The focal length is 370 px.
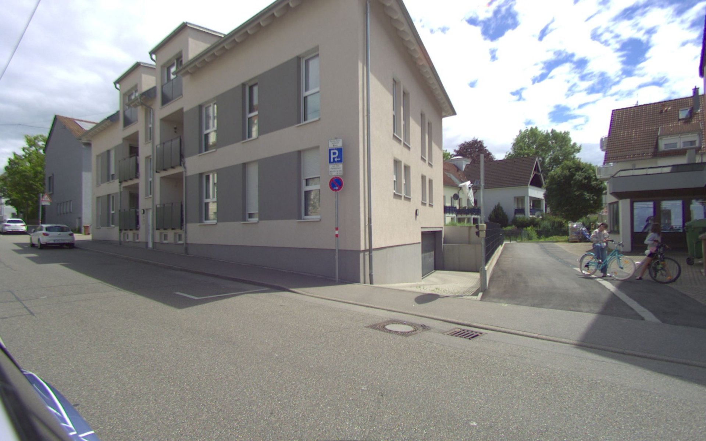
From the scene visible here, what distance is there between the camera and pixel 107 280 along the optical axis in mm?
10484

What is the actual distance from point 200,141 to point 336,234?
940 cm

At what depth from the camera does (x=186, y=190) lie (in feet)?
54.4

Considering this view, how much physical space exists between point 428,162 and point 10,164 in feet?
219

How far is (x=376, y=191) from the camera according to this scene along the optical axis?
10845mm

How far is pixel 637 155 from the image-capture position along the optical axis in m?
31.3

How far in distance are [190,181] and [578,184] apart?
134 ft

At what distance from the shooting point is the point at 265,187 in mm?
12480

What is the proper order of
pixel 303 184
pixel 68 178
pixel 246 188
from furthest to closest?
pixel 68 178 > pixel 246 188 > pixel 303 184

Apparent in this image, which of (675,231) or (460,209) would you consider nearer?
(675,231)

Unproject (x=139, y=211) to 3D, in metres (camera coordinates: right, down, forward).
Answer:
(-13.23, -0.47, 23.30)

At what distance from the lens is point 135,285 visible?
974 cm

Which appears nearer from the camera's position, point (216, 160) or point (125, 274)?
point (125, 274)

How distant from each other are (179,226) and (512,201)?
45557 mm

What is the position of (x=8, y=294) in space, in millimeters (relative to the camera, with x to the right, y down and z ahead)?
(-7500, 1623, 8117)

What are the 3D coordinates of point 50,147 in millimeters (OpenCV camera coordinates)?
(-37811, -8865, 46777)

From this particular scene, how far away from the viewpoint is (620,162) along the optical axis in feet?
111

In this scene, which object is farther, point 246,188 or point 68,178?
point 68,178

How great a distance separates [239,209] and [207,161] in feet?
10.3

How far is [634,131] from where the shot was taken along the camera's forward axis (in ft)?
110

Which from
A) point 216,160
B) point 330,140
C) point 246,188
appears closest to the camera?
point 330,140

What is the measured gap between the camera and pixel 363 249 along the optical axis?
9.69 metres

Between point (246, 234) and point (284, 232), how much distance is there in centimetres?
223
